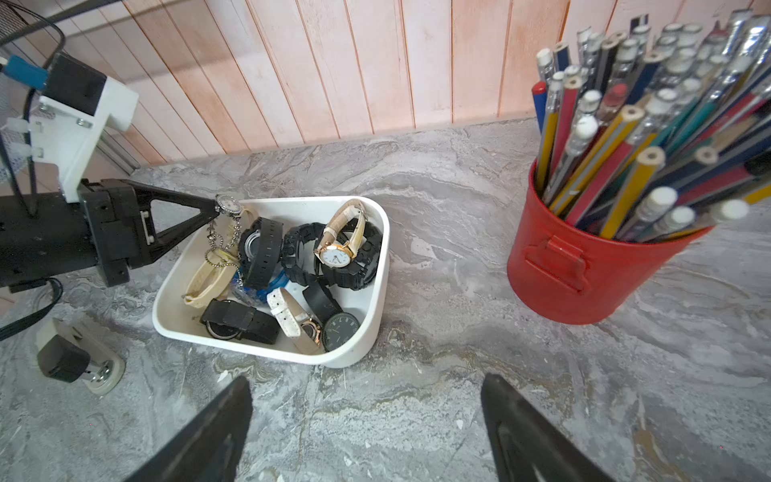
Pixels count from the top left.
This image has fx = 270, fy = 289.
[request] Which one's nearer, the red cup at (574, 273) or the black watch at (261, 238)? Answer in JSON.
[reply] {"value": "red cup"}
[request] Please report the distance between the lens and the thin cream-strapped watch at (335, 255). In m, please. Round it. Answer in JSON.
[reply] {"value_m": 0.26}
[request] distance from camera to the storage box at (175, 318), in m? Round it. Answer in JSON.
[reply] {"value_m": 0.29}
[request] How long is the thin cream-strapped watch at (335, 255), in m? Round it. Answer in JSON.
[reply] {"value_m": 0.08}
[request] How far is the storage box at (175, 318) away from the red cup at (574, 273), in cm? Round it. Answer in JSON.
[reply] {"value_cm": 37}
